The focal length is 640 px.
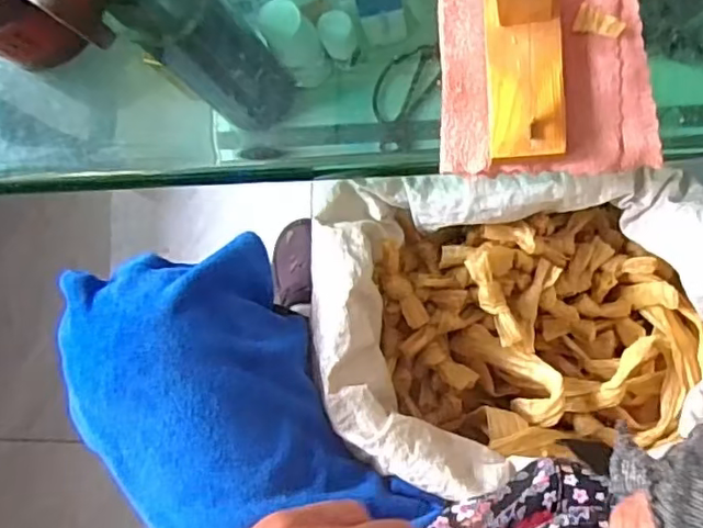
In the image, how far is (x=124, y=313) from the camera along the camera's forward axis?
41.1 centimetres

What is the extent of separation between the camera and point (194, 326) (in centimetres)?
41.5

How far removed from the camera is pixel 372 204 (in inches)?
20.67

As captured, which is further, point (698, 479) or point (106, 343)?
point (106, 343)

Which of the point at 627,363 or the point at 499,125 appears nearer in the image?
the point at 499,125

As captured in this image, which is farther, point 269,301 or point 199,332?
point 269,301

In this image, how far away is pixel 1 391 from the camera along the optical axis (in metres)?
1.005

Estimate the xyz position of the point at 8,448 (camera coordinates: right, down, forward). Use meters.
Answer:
(-0.496, 0.273, 1.003)

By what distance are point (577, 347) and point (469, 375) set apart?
113mm

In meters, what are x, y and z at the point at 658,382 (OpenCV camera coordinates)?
(0.265, 0.102, 0.520)

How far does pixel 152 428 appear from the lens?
1.300 ft

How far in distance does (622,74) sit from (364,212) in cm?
22.1

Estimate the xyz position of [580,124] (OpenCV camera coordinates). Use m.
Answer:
(0.147, -0.088, 0.400)

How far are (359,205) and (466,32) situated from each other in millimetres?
162

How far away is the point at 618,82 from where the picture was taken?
0.394 meters

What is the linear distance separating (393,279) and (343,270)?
0.058 m

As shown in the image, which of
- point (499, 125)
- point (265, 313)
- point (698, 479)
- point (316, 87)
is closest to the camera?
point (698, 479)

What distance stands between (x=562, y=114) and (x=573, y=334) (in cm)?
25.0

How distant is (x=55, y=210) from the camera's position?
103.4 centimetres

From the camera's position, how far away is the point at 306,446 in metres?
0.415

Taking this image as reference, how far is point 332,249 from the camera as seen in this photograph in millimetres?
485

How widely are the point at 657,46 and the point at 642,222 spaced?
30.9cm

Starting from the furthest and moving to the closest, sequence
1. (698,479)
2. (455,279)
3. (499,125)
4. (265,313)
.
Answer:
(455,279), (265,313), (499,125), (698,479)
